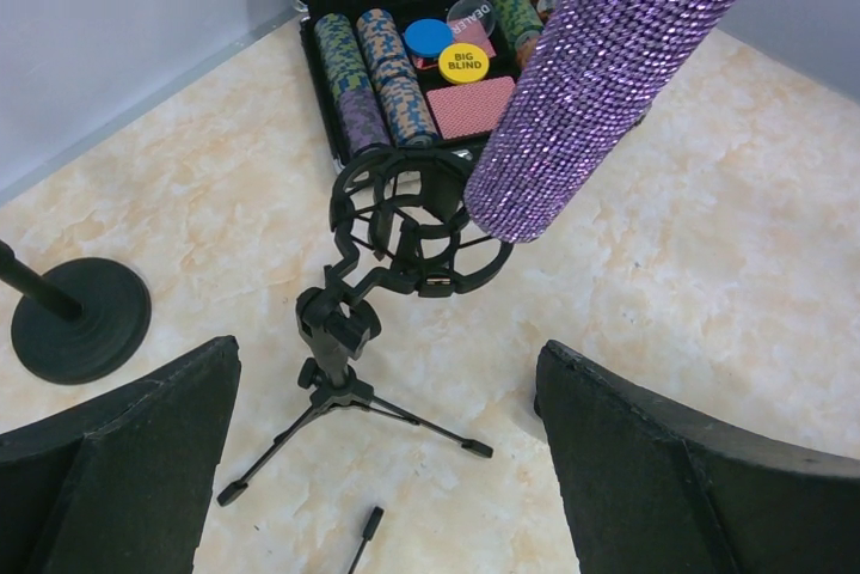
Where along the depth axis is the case at <411, 90>, counting from the camera (centimeters)?
Answer: About 47.5 centimeters.
Give the lateral move that would center the gripper on the case at <411, 90>. Give it in centimeters.
Answer: Right: 2.6 centimeters.
Is the round stand at <83, 317> to your left, gripper-wise?
Answer: Yep.
How far does the arm still need to advance before the fingertips are even with the round stand at <83, 317> (centimeters)?
Answer: About 16.7 centimeters.
